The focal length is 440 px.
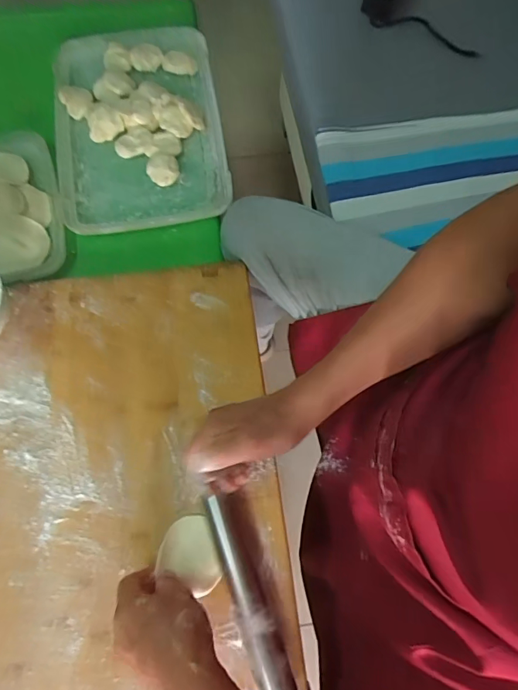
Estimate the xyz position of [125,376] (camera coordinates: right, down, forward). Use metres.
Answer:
(-0.164, 0.038, 0.540)

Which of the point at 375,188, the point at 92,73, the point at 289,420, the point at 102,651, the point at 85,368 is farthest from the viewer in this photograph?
the point at 92,73

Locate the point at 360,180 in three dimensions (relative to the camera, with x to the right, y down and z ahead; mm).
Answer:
(152, -246, 661)

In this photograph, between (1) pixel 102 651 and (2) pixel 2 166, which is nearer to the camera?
(1) pixel 102 651

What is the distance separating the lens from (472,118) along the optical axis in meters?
0.679

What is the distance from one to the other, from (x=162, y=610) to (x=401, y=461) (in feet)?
0.791

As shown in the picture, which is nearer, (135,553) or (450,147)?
(135,553)

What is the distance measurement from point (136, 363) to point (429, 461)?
1.152ft

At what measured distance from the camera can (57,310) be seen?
1.872 feet

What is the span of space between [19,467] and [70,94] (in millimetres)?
577

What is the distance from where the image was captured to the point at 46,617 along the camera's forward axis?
0.455 m

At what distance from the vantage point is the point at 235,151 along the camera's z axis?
4.079 feet

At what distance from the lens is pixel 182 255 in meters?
0.669

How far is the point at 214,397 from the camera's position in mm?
534

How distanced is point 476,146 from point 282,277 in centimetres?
38.3

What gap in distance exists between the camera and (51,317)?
1.863 feet

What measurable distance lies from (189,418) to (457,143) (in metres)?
0.568

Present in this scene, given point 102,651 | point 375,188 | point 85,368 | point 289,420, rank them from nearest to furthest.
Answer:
point 289,420 < point 102,651 < point 85,368 < point 375,188

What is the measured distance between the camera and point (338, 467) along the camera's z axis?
0.589 metres

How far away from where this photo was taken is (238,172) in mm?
1275

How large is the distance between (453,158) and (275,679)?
2.299 feet

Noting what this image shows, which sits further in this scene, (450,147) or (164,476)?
(450,147)

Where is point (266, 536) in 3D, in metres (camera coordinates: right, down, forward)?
(0.008, 0.210, 0.486)
